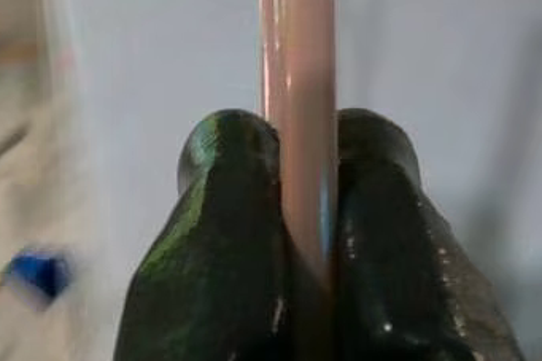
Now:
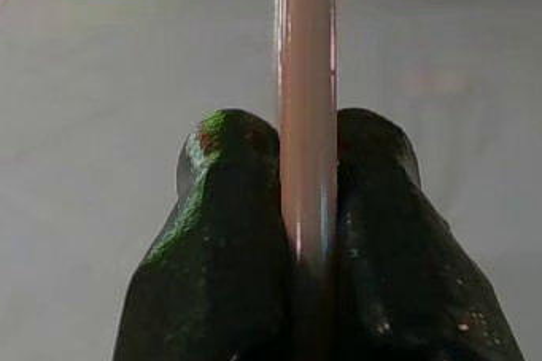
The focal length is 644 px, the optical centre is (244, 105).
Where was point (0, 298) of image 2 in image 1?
hidden
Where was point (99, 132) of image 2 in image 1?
out of view
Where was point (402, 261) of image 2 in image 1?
on the gripper
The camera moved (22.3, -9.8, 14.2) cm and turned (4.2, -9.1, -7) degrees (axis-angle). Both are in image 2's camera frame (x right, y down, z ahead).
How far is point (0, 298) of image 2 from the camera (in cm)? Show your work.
In image 1: hidden, so can't triangulate
Depth ~ 26.1 cm
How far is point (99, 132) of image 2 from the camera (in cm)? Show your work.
In image 1: out of view, so can't triangulate
Depth ~ 39.4 cm
